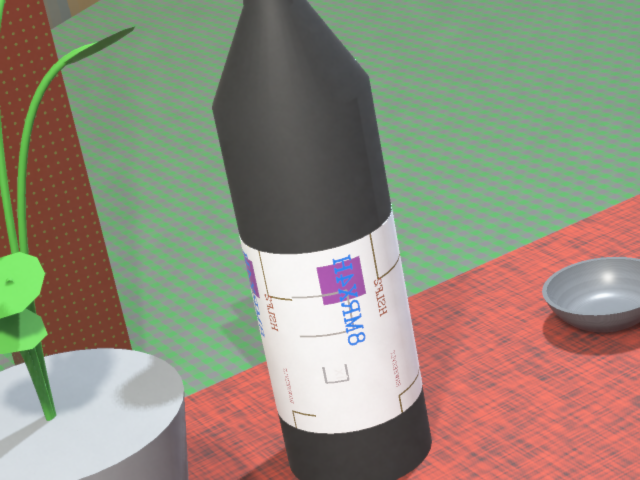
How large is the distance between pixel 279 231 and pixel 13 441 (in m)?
0.182

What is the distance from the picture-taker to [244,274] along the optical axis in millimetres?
3108

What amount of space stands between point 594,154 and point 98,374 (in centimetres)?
256.6

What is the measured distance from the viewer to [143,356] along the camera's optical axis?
34.63 inches

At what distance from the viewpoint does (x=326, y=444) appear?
94.4cm

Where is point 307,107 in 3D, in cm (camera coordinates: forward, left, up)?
(85.9, 0.7, 7.0)

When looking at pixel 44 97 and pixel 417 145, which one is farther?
pixel 417 145

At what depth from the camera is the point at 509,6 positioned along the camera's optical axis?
432.9 cm

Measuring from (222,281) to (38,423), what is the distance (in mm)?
2264

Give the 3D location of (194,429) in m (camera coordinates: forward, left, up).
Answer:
(1.050, 0.081, -0.122)

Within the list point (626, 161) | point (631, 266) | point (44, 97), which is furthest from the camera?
point (626, 161)

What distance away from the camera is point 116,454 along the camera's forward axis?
791 mm

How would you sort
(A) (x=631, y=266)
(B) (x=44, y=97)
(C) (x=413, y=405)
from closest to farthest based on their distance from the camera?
(C) (x=413, y=405)
(A) (x=631, y=266)
(B) (x=44, y=97)

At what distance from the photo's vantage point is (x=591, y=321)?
104.7cm

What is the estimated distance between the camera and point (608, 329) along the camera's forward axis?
1054 mm

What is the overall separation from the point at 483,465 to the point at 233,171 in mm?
229

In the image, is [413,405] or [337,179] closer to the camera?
[337,179]

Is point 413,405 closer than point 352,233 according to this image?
No

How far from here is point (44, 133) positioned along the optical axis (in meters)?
2.444

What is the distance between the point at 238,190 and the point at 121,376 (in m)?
0.120

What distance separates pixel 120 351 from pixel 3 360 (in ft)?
6.970

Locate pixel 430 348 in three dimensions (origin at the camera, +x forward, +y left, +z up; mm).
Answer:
(1092, -74, -72)

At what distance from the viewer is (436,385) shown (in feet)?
3.434
